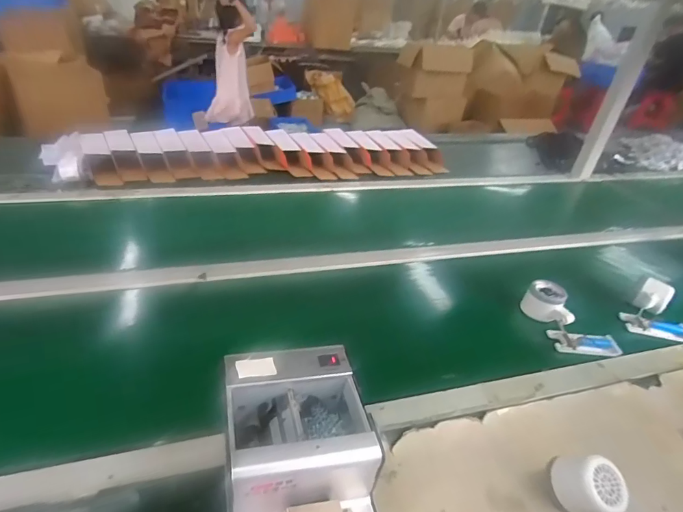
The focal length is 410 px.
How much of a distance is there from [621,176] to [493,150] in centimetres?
52.4

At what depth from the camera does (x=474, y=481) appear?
1.581 feet

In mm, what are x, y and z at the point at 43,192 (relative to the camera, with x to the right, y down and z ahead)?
(-663, -143, 862)

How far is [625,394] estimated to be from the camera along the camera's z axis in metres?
0.615

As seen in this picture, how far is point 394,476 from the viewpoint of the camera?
1.543 ft

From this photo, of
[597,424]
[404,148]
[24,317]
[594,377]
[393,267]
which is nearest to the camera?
[597,424]

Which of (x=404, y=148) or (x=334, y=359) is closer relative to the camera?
(x=334, y=359)

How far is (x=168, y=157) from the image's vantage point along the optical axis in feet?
3.424

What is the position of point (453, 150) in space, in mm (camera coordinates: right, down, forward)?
(546, -523, 2088)

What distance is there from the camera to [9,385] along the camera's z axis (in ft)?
3.074

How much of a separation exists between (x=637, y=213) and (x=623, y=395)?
1271mm

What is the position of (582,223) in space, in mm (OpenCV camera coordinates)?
(876, -120, 1593)

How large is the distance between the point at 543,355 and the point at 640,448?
0.171 meters

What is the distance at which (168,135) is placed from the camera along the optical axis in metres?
1.107

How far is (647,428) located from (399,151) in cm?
89.2

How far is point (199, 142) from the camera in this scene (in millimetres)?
1104

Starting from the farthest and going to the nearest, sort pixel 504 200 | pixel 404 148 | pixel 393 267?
pixel 504 200, pixel 404 148, pixel 393 267

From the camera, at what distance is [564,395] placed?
1.952 ft

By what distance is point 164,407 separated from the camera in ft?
4.030

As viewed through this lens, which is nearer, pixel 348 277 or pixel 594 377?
pixel 594 377

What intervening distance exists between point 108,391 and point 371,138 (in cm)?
110.7

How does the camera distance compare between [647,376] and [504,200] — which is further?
[504,200]

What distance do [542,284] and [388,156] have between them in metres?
0.636
